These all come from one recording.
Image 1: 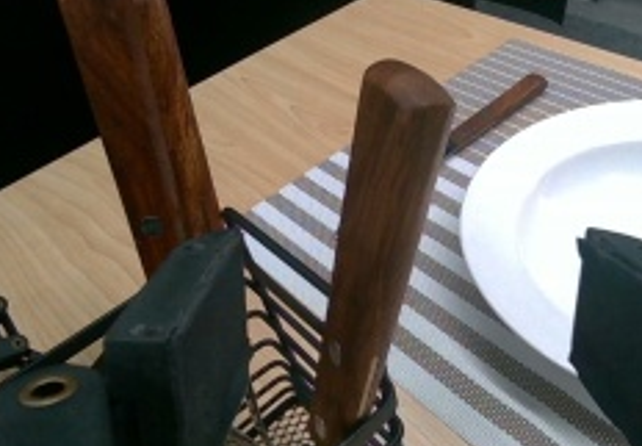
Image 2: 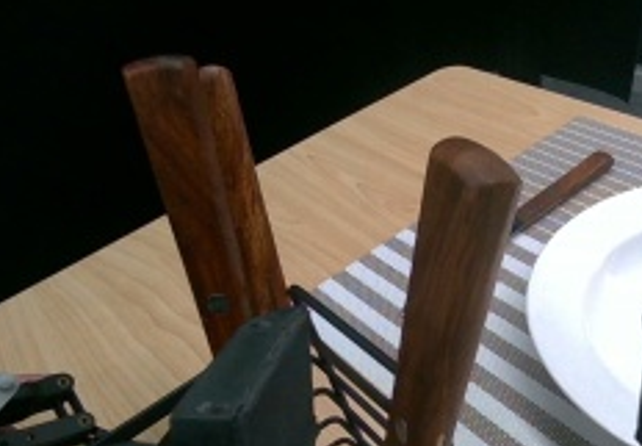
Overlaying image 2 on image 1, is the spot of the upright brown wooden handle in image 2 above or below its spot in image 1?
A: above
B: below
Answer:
B
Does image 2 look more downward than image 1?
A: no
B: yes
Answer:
A
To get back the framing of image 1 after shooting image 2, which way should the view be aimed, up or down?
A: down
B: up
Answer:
A
